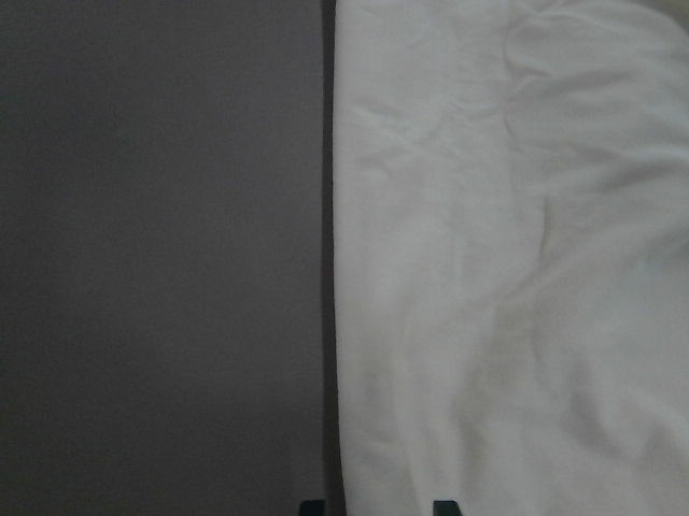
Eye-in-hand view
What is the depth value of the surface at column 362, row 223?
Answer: The surface at column 362, row 223 sits about 19cm away.
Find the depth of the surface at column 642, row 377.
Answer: 19cm.
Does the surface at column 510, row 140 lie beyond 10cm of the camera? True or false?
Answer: True
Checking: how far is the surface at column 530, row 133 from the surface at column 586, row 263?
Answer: About 6cm.
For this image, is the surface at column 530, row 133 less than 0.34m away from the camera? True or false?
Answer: True
